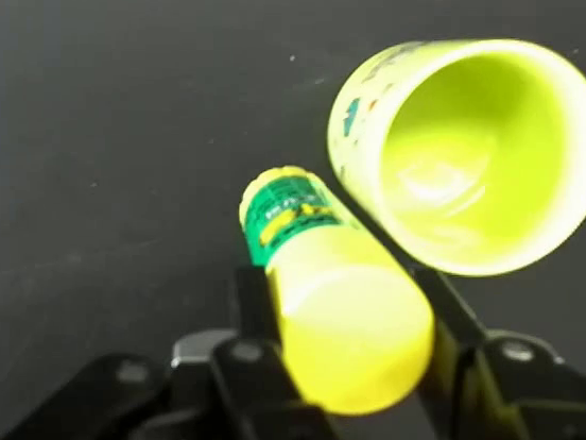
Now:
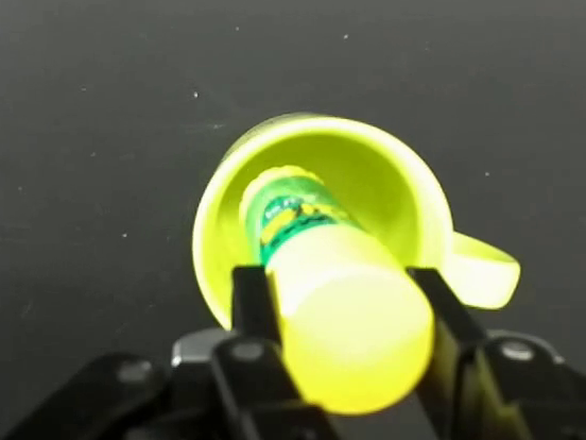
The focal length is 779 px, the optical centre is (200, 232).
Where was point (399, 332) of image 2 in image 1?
moved
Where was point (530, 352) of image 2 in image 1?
on the gripper
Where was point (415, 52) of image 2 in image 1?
out of view
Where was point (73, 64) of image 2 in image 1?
[171, 62]
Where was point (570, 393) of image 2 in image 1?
on the gripper
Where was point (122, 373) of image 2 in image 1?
on the gripper
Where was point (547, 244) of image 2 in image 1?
out of view
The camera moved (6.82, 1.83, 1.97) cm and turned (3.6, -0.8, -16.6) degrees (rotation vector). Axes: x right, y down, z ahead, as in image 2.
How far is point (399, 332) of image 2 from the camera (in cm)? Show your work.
In image 1: it moved, so can't triangulate
Depth ≈ 14.7 cm
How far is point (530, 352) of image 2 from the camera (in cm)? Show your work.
In image 1: it moves with the camera, so can't triangulate
Depth ≈ 12.7 cm
